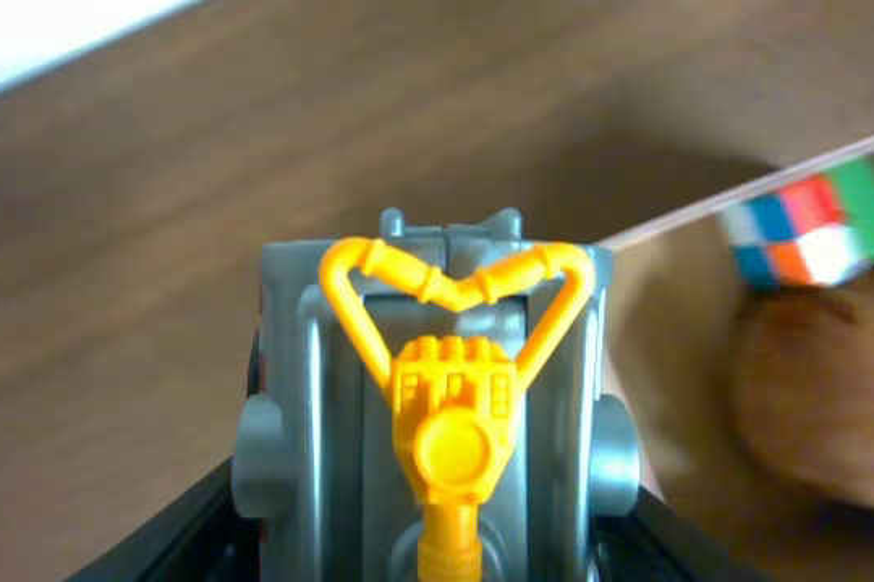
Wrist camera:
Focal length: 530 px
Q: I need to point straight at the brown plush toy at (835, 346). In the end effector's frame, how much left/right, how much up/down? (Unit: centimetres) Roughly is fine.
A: right: 19; down: 6
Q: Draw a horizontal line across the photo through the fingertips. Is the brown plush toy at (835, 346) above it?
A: yes
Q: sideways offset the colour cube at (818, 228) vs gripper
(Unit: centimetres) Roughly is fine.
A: right: 19
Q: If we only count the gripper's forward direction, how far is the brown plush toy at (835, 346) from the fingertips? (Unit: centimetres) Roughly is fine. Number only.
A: 13
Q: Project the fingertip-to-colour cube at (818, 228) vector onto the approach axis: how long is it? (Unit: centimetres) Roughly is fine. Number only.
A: 17
